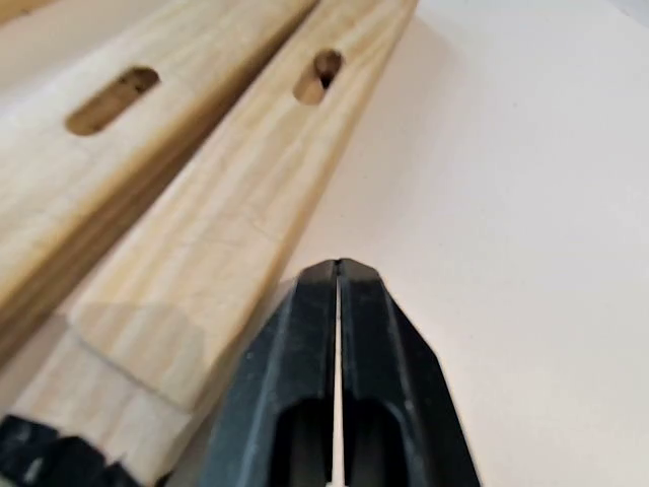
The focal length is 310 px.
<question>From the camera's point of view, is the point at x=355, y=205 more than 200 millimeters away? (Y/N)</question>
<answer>N</answer>
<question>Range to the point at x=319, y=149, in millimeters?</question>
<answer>approximately 97 millimeters</answer>
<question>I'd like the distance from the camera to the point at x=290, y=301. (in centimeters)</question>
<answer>approximately 6.8 centimeters</answer>
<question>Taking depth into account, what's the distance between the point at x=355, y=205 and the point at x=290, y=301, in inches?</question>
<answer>approximately 2.2 inches</answer>
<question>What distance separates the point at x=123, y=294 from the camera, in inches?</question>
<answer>approximately 2.9 inches</answer>
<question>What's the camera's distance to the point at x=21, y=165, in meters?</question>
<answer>approximately 0.076 meters</answer>
